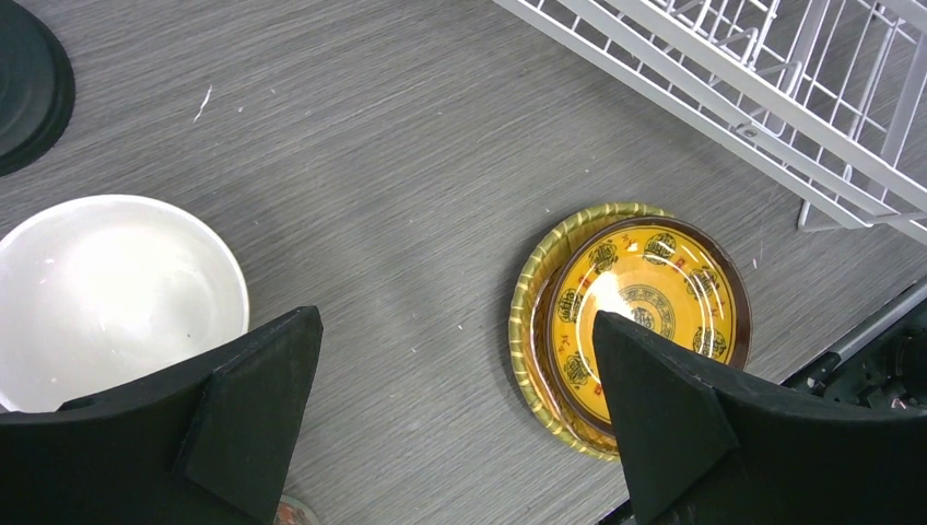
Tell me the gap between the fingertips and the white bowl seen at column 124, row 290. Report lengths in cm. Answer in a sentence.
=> From the fingertips, the distance to the white bowl seen at column 124, row 290 comes to 22.1 centimetres.
